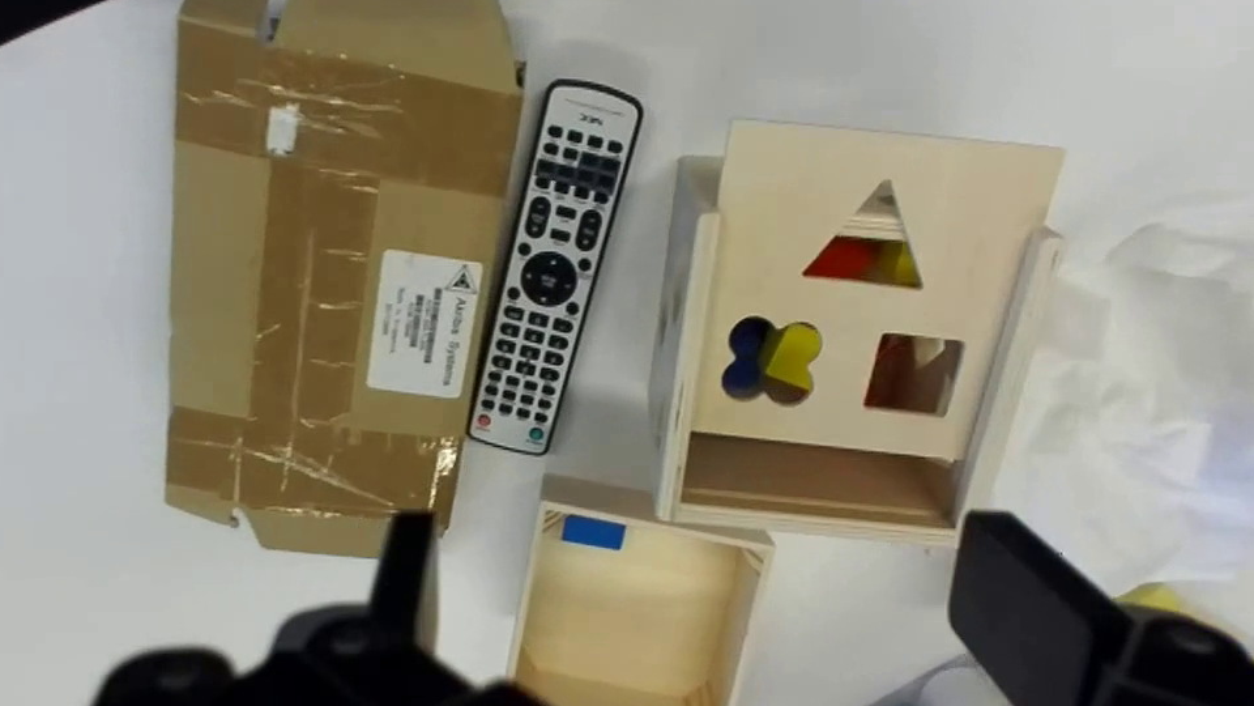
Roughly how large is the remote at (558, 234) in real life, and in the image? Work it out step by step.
True span ≈ 20.1 cm
Edge pixels: (499, 446), (600, 85)
Apparent span = √((600 − 499)² + (446 − 85)²) = 375 px
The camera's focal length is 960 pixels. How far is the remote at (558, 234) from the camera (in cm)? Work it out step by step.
Depth = focal length × true span ÷ apparent span = 960 × 20.1 ÷ 375 = 51.5 cm
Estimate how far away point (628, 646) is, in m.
0.621
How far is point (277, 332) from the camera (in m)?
0.488
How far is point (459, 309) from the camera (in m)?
0.491
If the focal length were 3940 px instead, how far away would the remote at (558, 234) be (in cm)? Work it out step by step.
Depth = focal length × true span ÷ apparent span = 3940 × 20.1 ÷ 375 = 211.2 cm
